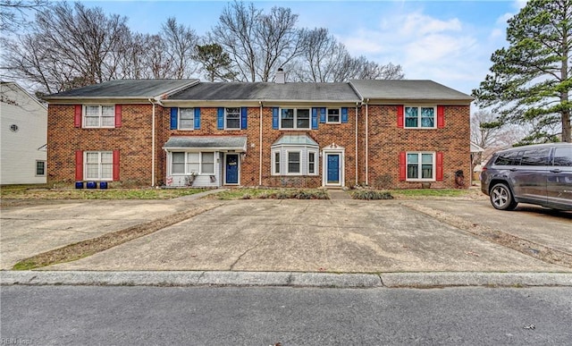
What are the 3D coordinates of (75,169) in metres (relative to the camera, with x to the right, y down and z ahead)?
(-12.20, -0.21, 15.66)

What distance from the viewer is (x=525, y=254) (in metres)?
3.76

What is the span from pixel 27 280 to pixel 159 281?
1507mm

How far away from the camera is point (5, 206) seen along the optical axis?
8.40 metres

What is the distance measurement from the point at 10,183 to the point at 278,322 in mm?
28252

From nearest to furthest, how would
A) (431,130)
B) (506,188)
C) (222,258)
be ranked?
(222,258)
(506,188)
(431,130)

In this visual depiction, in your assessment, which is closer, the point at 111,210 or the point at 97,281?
the point at 97,281

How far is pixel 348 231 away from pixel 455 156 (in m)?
13.5

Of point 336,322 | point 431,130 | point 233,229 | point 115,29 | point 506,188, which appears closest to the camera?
point 336,322

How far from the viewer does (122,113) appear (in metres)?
15.7

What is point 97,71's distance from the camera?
82.3ft

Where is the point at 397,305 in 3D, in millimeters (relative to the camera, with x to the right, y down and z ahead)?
(1033, 1228, 2508)

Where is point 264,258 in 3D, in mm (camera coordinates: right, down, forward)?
(-294, 1152, 3627)

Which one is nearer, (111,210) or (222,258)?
(222,258)

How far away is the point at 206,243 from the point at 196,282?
1406 millimetres

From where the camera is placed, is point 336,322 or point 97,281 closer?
point 336,322

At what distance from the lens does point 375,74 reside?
29703 millimetres

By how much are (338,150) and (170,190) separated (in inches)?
372

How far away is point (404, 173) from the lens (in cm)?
1547

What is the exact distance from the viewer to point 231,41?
28.0 metres

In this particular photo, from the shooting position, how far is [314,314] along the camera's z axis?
2.38 m

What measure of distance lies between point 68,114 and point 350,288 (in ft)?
62.4

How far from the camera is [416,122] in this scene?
1564 centimetres
